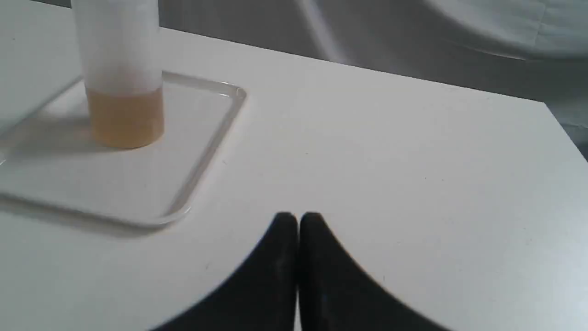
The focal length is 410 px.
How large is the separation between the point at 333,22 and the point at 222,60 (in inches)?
16.61

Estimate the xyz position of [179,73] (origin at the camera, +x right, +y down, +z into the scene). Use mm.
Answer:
(-150, -106, 537)

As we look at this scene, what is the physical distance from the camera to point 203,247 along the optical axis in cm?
31.5

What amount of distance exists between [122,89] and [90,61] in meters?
0.034

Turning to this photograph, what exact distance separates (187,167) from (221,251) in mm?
112

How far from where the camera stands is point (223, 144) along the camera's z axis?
0.426 m

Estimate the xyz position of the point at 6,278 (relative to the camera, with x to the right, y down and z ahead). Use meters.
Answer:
(-0.188, 0.080, 0.268)

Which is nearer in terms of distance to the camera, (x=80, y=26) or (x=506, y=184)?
(x=80, y=26)

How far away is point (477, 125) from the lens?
1.785 ft

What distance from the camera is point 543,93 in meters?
0.967

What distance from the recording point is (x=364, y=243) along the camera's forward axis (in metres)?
0.342

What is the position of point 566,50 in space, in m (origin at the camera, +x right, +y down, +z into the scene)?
(0.592, -0.229, 0.899)

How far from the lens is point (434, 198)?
40.4 cm

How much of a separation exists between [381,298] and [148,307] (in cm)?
23.6

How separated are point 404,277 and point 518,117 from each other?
38.1 cm

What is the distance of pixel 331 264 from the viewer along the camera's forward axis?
0.280 feet

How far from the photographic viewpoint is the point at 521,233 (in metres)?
0.379

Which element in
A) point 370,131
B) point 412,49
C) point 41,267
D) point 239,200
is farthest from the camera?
point 412,49

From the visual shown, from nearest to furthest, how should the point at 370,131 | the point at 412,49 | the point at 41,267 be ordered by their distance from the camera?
the point at 41,267 < the point at 370,131 < the point at 412,49

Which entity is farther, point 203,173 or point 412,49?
point 412,49

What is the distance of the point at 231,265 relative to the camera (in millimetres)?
306

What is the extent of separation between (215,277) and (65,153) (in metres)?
0.197

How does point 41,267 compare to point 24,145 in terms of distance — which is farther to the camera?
point 24,145
